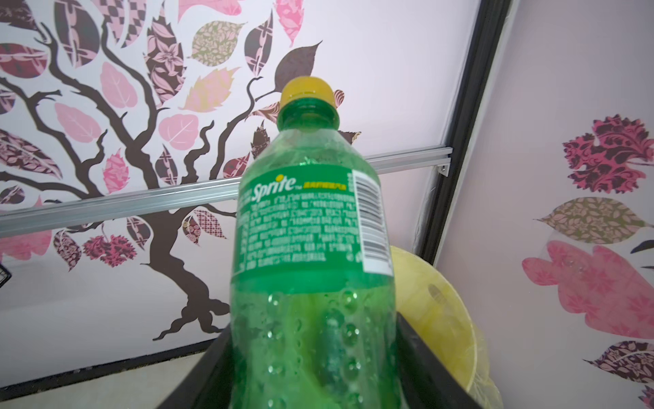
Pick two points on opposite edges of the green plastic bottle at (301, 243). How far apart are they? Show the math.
Real size: about 5.0 cm
Endpoints: (235, 243), (388, 243)
Size in the image = 388 - 235 = 153 px
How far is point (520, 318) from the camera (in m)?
0.405
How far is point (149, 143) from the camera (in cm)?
38.0
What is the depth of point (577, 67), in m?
0.289
